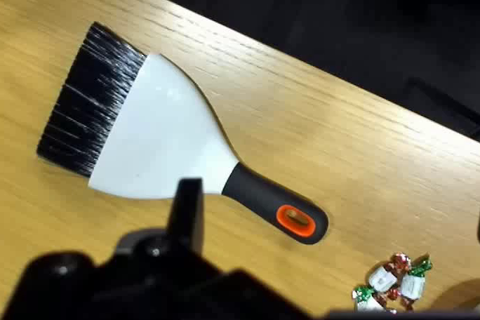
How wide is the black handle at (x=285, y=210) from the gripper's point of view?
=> 3.4 centimeters
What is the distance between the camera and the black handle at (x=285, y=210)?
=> 46.8 centimeters
